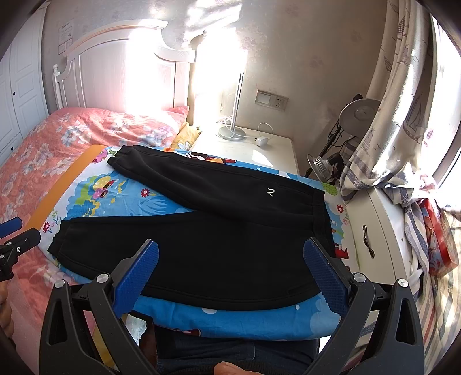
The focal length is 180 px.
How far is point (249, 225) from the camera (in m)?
0.447
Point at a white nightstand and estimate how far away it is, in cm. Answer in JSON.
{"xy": [277, 154], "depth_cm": 84.4}
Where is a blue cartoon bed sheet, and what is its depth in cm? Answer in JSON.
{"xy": [101, 191], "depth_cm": 38.4}
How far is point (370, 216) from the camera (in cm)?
46.0
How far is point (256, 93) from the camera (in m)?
0.835
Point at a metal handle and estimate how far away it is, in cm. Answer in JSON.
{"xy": [365, 233], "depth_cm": 45.5}
